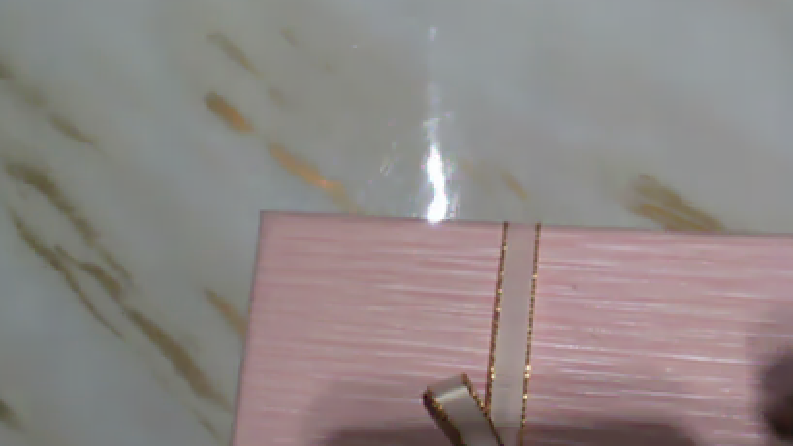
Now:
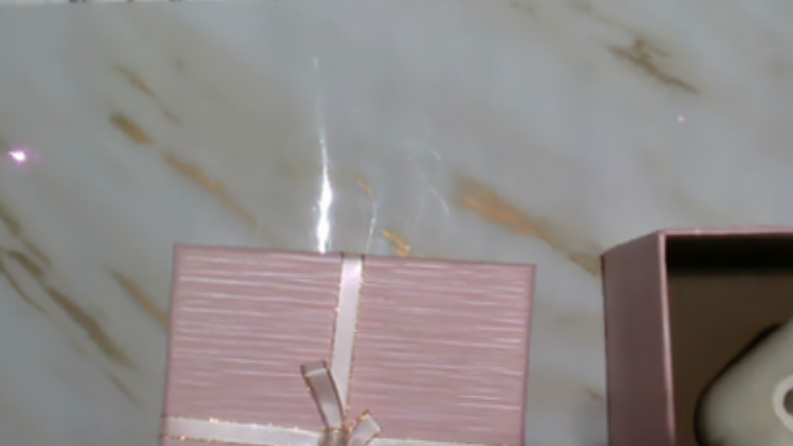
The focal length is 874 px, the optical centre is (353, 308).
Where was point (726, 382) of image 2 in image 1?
out of view
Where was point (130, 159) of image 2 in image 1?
[228, 150]
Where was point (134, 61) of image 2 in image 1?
[234, 26]
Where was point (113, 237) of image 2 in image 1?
[205, 246]
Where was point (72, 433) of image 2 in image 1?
out of view
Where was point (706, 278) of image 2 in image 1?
out of view
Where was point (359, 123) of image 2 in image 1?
[515, 104]
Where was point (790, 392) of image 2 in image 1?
out of view
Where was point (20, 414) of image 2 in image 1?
out of view
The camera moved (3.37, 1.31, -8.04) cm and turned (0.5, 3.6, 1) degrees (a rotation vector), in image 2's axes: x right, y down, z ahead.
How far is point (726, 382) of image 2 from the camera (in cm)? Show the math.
Match in image 1: out of view, so can't triangulate
Depth: about 37.4 cm
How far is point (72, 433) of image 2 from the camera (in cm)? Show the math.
Match in image 1: out of view, so can't triangulate
Depth: about 39.0 cm
